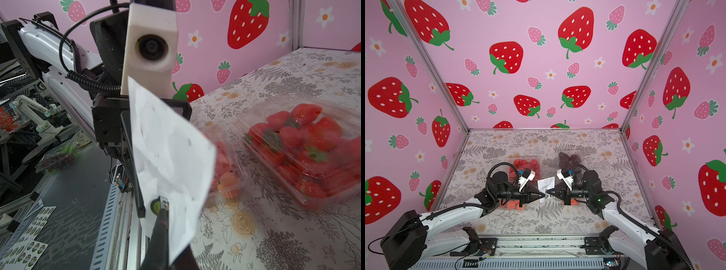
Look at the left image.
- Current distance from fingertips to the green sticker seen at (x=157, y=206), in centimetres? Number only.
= 1.6
